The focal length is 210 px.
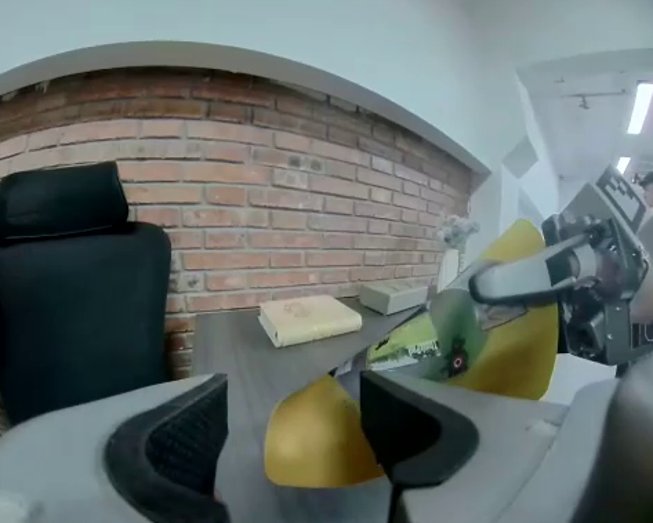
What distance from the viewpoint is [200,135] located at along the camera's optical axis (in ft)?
1.444

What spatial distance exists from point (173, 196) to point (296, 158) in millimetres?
363

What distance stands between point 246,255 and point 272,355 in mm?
297

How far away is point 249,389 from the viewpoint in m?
0.277

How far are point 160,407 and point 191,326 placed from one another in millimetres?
577

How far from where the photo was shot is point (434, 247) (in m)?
1.021

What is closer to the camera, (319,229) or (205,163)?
(205,163)

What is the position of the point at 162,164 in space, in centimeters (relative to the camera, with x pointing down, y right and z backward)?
(-25.4, -40.1, -40.2)

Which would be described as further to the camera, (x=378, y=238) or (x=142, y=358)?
(x=378, y=238)

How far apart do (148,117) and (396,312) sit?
35.86 inches

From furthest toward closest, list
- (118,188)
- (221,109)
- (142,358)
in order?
(221,109), (142,358), (118,188)

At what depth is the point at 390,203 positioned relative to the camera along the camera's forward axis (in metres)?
0.812

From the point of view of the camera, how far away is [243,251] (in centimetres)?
55.0

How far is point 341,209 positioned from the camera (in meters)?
0.699

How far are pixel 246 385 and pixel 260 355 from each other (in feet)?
0.294

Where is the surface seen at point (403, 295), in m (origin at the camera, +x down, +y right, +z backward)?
(0.109, 0.252, -0.665)

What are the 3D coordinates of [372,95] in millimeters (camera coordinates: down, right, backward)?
(-501, 153, -550)

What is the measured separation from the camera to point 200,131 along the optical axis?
438 millimetres

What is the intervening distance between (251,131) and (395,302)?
65.7 cm

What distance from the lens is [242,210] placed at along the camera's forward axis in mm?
532

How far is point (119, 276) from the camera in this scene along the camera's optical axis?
1.031ft

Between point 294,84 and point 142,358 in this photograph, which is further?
point 294,84

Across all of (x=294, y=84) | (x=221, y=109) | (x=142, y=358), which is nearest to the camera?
(x=142, y=358)
